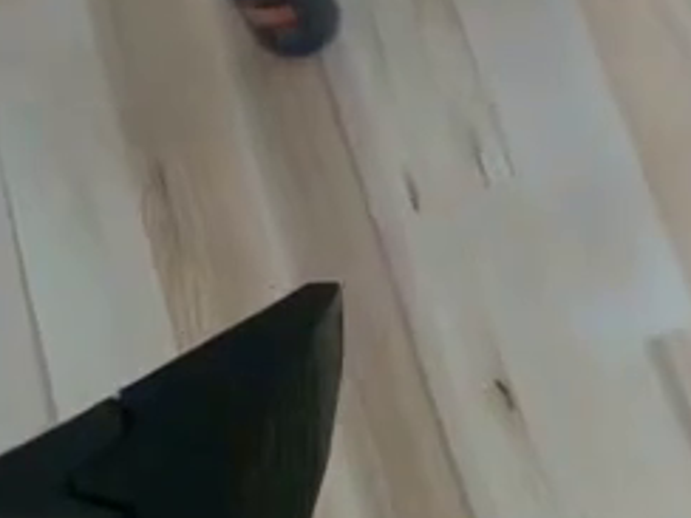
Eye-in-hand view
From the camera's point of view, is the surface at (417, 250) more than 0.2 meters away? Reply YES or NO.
YES
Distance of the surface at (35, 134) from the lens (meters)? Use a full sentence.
The camera is separated from the surface at (35, 134) by 0.356 meters.
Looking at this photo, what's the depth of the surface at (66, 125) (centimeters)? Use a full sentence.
The camera is separated from the surface at (66, 125) by 35.4 centimeters.
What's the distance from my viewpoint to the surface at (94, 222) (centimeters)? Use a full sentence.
The depth of the surface at (94, 222) is 34.7 centimeters.
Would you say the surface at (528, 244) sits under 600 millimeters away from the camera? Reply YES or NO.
YES
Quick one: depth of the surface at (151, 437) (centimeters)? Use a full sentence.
The surface at (151, 437) appears at a camera distance of 7.3 centimeters.
